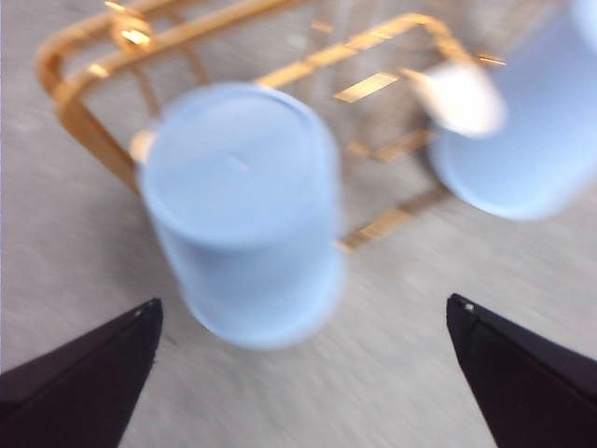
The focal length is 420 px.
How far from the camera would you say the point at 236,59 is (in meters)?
0.302

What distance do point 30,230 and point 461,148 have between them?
10.33 inches

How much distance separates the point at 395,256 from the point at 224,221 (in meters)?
0.176

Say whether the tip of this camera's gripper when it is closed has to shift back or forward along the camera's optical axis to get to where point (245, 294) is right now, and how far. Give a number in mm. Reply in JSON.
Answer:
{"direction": "forward", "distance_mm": 25}

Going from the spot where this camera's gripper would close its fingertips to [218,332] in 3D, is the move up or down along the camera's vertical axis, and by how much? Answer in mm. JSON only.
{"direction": "down", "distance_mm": 26}

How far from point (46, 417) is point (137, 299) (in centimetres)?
18.5

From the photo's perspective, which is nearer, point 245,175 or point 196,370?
point 245,175

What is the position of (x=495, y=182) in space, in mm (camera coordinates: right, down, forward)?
(106, -24, 238)

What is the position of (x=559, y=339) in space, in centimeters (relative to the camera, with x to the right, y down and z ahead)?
(16.3, 7.4, 27.3)

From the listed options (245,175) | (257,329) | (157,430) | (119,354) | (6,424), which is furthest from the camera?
(157,430)

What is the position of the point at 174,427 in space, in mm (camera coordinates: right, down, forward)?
(-74, 115, 243)

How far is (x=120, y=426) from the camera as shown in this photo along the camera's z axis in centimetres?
10.7

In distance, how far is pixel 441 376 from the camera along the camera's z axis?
262 millimetres

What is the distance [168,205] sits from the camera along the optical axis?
0.124 meters

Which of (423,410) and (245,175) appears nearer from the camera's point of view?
(245,175)

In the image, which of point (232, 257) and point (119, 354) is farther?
point (232, 257)

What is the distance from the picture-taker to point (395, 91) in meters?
0.307

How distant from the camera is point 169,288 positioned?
260 mm

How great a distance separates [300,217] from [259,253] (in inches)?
0.67

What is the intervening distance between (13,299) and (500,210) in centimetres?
30.0

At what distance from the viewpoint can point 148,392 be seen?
0.807 feet

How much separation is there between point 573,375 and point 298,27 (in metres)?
0.293

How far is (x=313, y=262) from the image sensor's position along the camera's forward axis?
0.162 meters

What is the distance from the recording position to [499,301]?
0.905ft

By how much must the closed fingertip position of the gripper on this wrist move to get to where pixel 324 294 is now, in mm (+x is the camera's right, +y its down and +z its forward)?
(9, 6, 64)

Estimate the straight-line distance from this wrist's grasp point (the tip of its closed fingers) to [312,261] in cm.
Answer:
3.0

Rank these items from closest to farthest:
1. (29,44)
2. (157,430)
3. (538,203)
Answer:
(157,430) < (538,203) < (29,44)
